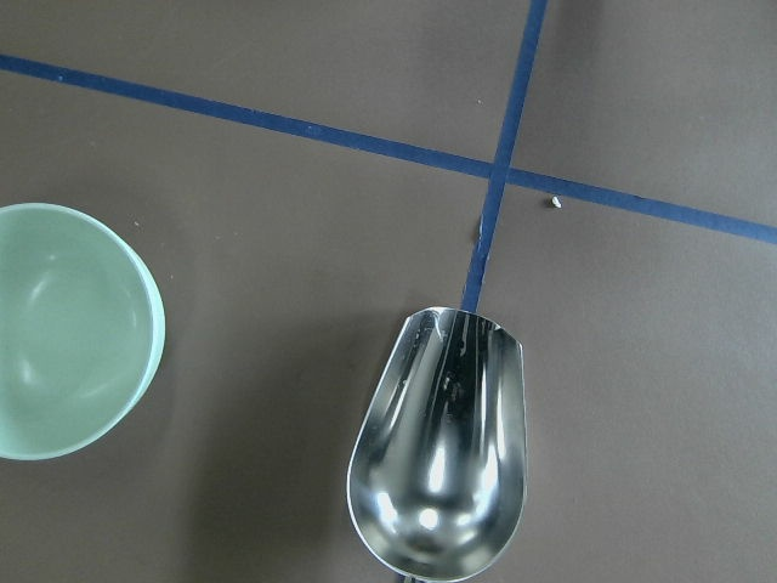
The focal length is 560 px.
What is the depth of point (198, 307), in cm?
34.9
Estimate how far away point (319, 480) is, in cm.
34.1
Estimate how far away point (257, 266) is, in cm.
34.9
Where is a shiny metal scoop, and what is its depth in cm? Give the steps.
Pixel: (438, 460)
Edges: (361, 425), (525, 466)
Apparent size = √((525 − 361)² + (466 − 425)²) = 169 px
Actual size ≈ 9.7 cm
Depth = focal length × actual size / apparent size = 560 × 9.7 / 169 = 32.1 cm
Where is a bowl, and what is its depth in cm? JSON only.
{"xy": [81, 315], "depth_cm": 34.8}
